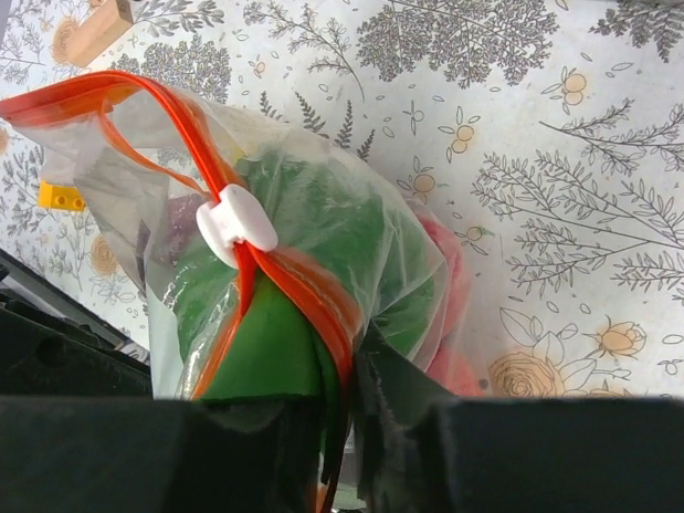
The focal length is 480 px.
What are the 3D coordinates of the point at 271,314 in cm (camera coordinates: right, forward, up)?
(-1.4, 9.7, -1.2)

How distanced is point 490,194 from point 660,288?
0.10 meters

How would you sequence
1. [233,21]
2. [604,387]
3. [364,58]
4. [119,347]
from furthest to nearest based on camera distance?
[119,347], [233,21], [364,58], [604,387]

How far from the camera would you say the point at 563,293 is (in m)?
0.25

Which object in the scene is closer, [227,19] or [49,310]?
[227,19]

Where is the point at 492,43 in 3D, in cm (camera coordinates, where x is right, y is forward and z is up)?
(8.5, 27.1, 12.1)

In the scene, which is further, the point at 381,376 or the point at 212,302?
the point at 212,302

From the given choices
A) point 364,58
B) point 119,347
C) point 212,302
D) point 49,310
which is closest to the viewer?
point 212,302

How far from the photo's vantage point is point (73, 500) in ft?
0.10

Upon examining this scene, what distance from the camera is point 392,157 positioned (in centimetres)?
29.6

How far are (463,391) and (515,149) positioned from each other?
0.449ft

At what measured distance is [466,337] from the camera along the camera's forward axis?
272 millimetres

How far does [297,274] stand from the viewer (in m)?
0.11

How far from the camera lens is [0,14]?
52.2 centimetres

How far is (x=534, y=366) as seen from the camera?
0.25 metres

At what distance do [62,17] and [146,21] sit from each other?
127 mm

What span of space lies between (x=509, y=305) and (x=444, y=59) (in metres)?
0.15

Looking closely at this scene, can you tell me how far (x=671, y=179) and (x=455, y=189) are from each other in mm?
105

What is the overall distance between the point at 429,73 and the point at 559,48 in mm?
72

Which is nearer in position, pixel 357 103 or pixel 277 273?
pixel 277 273

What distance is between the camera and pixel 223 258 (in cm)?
10.9

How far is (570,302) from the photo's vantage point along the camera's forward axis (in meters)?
0.25

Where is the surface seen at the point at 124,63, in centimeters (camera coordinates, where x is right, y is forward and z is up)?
(-19.3, 42.0, 17.1)
